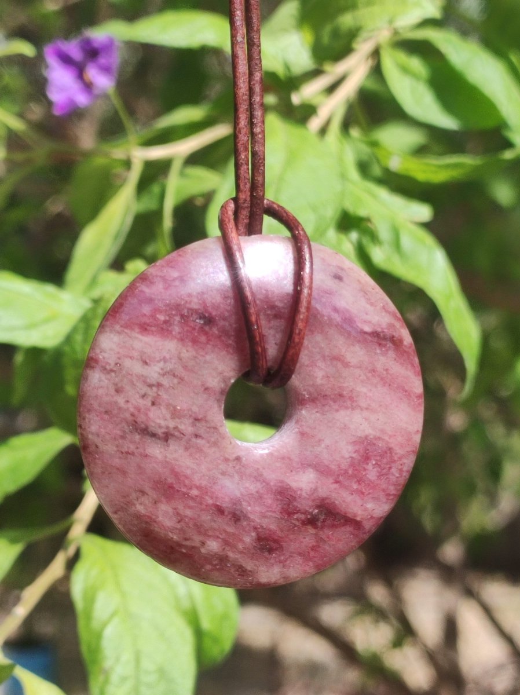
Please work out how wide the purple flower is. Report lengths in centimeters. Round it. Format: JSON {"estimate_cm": 2}
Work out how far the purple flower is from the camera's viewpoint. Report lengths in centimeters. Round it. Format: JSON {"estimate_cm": 20}
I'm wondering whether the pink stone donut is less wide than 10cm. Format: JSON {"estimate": true}
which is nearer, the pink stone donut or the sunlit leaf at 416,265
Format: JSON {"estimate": "pink stone donut"}
